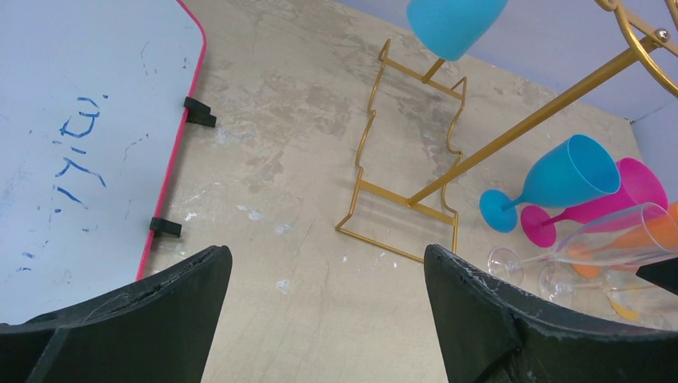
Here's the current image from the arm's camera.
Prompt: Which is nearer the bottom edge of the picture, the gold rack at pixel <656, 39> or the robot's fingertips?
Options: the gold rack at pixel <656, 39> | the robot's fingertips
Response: the robot's fingertips

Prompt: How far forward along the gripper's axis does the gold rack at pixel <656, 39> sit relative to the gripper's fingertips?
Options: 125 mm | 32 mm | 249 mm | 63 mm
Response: 125 mm

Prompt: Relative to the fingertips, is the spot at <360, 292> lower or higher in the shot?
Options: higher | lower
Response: lower

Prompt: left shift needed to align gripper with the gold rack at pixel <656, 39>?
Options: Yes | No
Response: No

